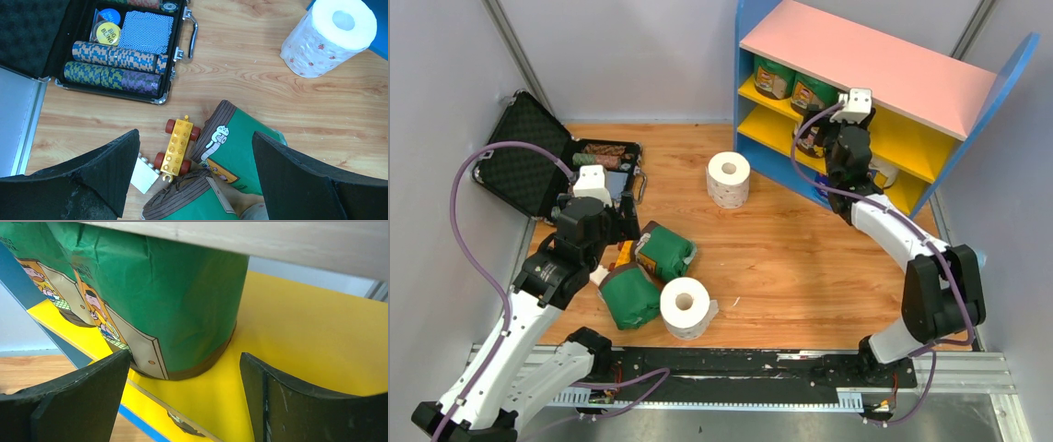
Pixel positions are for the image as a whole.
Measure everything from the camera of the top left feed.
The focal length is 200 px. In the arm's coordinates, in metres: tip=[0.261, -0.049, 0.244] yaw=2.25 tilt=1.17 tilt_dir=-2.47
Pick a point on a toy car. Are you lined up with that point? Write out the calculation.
Toy car: at (178, 146)
Going straight down, the gripper lands at: (193, 151)
Offset right in the picture ≈ -0.026 m
Offset up in the picture ≈ 0.013 m
Picture right, in the arm's axes = (cos(yaw), sin(yaw)) = (cos(2.25), sin(2.25)) = (-0.628, 0.778)
Picture up, in the arm's axes = (-sin(yaw), cos(yaw)) = (-0.778, -0.628)
Move = offset right × picture right + offset up × picture up = -0.026 × (-0.628, 0.778) + 0.013 × (-0.778, -0.628) = (0.006, -0.028) m
Goal = tip + move = (0.261, -0.049) + (0.006, -0.028) = (0.267, -0.077) m
Distance to move = √(0.006² + (-0.028)²) = 0.029 m
Lined up (within 0.02 m)? 0.029 ≥ 0.02, so no
